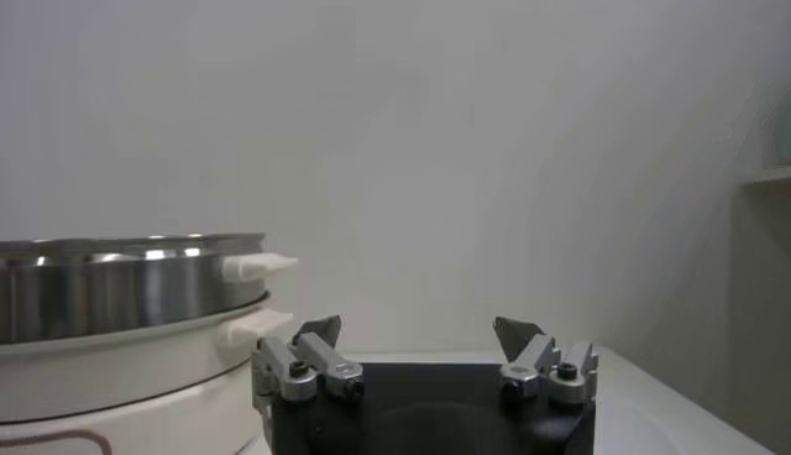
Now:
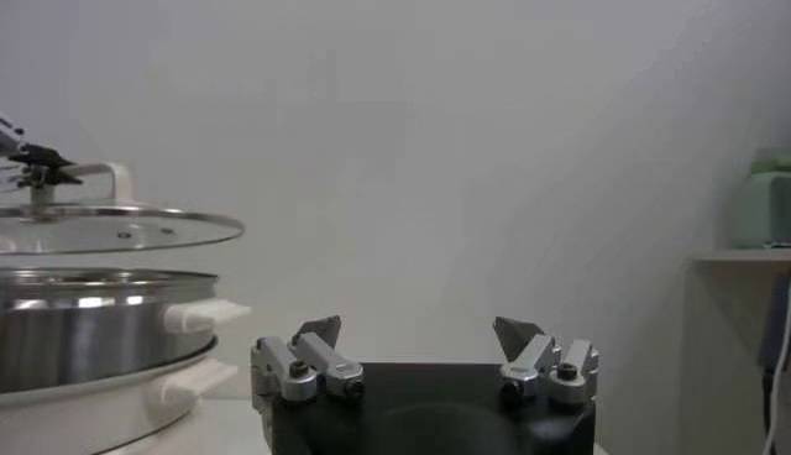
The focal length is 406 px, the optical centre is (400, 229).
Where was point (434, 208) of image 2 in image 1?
[462, 156]
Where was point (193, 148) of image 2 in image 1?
[221, 123]
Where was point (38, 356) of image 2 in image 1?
[119, 303]
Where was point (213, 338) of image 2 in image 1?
[265, 291]
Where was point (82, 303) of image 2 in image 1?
[149, 255]
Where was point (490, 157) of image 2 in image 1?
[514, 99]
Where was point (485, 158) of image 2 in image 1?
[509, 101]
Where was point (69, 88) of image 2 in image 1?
[100, 77]
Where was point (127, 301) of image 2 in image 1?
[187, 253]
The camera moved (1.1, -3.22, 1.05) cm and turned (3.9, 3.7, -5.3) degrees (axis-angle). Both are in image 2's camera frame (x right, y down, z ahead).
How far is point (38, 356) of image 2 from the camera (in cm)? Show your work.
Same point in image 1: (119, 303)
Lens distortion: small
With the camera's turn undone = (119, 303) rotated by (-3.9, -3.7, 5.3) degrees = (67, 307)
Parallax in y = 307 - 356 = -49 px
Pixels from centre = 307 - 229 = 78 px
Depth = (focal length * move down - pixels from centre * move ahead) / parallax = (406 * (-3.22) - 78 * 1.05) / (-49) = (-1307.32 - 81.9) / (-49) = -1389.22 / (-49) = 28.4 cm
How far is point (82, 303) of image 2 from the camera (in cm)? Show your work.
Same point in image 1: (149, 255)
Lens distortion: small
With the camera's turn undone = (149, 255) rotated by (-3.9, -3.7, 5.3) degrees = (107, 259)
Parallax in y = 259 - 303 = -44 px
Pixels from centre = 259 - 229 = 30 px
Depth = (focal length * move down - pixels from centre * move ahead) / parallax = (406 * (-3.22) - 30 * 1.05) / (-44) = (-1307.32 - 31.5) / (-44) = -1338.82 / (-44) = 30.4 cm
